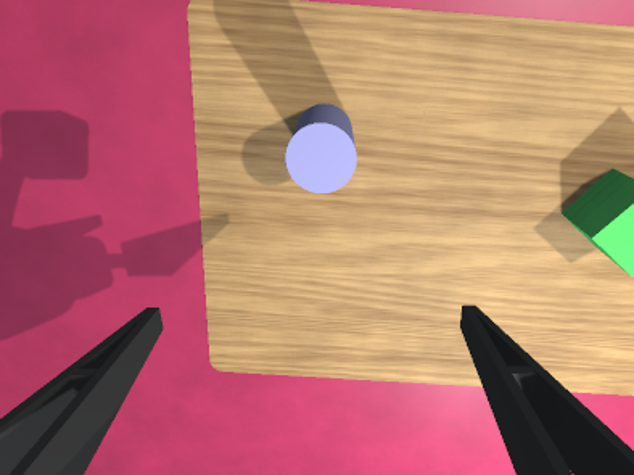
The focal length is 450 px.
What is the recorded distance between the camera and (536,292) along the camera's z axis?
0.358 metres

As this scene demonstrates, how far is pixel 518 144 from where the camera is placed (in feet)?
1.018

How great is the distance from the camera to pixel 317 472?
45.5 cm

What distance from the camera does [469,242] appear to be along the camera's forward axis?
0.342 meters

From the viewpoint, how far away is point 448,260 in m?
0.349

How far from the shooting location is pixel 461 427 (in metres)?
0.422

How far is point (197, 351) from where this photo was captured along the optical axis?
39.7 centimetres

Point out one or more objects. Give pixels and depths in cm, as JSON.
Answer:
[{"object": "block", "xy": [626, 221], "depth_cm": 28.2}, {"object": "cylinder", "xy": [322, 150], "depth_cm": 24.4}]
